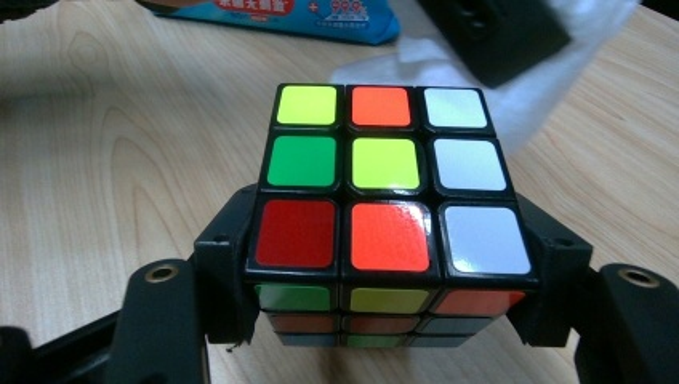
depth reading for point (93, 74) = 221 mm
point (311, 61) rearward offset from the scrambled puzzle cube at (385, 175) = 176 mm
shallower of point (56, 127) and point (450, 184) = point (450, 184)
